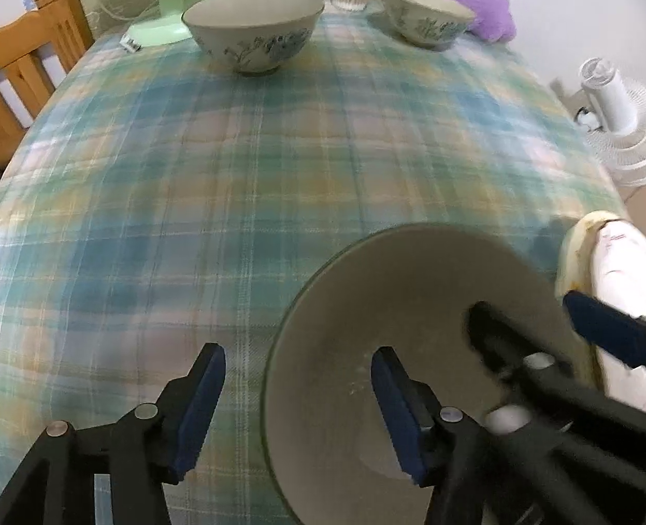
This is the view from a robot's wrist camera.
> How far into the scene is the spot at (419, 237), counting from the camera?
11.1 cm
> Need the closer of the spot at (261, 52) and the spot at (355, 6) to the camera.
The spot at (261, 52)
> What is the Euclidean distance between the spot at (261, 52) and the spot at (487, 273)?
23.2 cm
